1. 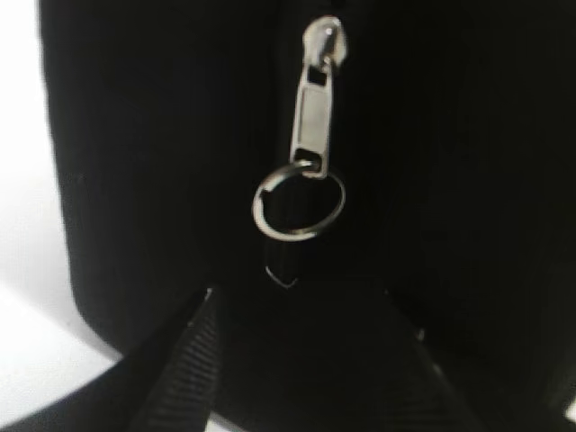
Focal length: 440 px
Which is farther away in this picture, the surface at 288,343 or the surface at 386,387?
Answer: The surface at 288,343.
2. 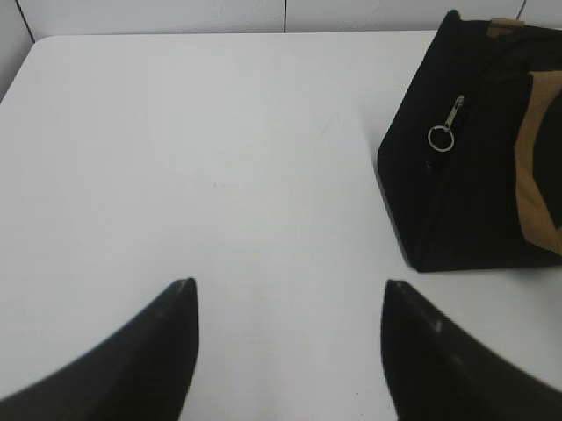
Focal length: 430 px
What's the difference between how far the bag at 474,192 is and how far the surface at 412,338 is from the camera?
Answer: 0.246 meters.
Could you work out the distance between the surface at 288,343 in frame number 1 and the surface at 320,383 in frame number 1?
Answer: 0.015 meters.
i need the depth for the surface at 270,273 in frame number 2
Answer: 0.388 meters.
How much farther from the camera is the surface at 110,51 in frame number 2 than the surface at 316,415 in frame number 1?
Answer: 0.497 meters.
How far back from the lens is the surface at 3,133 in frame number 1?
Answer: 0.242 meters.
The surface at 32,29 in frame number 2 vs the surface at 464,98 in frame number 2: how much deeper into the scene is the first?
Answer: 0.325 meters.
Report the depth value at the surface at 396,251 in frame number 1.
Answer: 0.107 meters.
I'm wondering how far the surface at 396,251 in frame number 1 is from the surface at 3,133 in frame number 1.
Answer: 0.230 meters.
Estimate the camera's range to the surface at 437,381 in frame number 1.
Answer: 0.075 meters.
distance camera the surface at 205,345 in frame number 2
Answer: 0.343 meters.
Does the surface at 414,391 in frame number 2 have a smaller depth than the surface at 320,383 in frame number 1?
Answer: Yes.
